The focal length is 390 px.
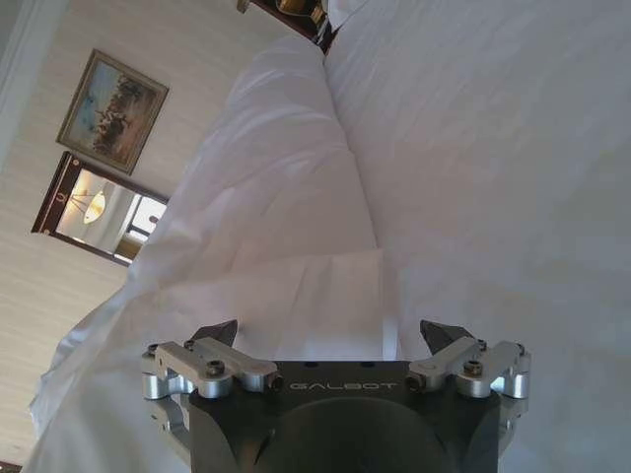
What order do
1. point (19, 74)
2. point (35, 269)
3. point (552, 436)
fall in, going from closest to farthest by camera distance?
point (552, 436) → point (19, 74) → point (35, 269)

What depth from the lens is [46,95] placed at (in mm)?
2982

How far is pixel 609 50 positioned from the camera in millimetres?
247

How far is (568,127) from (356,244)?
209mm

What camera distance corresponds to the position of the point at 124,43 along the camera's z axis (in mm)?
2995

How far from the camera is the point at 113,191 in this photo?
3219 mm

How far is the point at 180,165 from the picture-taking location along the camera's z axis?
3284 mm

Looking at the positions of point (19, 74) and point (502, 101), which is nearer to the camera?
point (502, 101)

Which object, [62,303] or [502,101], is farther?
[62,303]

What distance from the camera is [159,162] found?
3.268 meters

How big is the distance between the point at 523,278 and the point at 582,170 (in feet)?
0.236

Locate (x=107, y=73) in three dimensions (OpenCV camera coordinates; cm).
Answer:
(-160.0, -130.6, 301.7)

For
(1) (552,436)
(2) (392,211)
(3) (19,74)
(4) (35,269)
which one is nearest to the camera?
(1) (552,436)

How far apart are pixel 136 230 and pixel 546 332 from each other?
139.58 inches

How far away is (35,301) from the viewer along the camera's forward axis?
3352 mm

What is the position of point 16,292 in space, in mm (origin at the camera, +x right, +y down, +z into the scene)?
(-2546, 462, 3304)

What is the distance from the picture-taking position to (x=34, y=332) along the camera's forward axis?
134.53 inches

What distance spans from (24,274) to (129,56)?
2.045 metres

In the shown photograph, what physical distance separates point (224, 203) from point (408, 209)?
25.8 cm

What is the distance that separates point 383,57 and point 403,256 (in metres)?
0.528

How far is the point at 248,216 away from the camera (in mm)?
487

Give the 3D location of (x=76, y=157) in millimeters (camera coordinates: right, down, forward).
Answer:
(-1899, -663, 3102)

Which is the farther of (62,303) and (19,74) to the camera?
(62,303)
